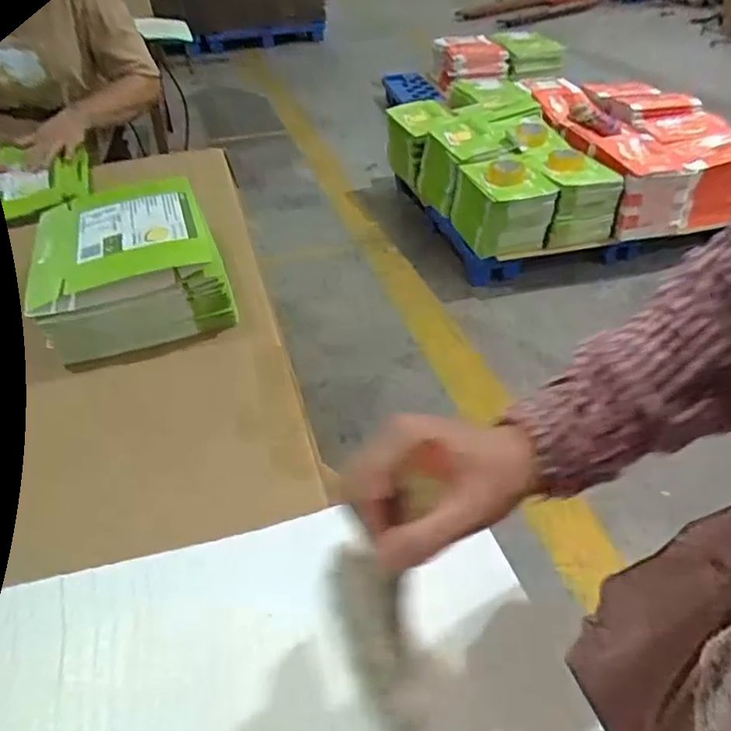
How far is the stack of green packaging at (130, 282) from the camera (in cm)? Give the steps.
Opposite edges: (23, 306), (222, 258)
True size ≈ 28.2 cm
Size in pixels = √((222 − 23)² + (306 − 258)²) = 205 px
Focal length ≈ 610 px
Distance = focal length × true size / size in pixels = 610 × 28.2 / 205 = 83.9 cm
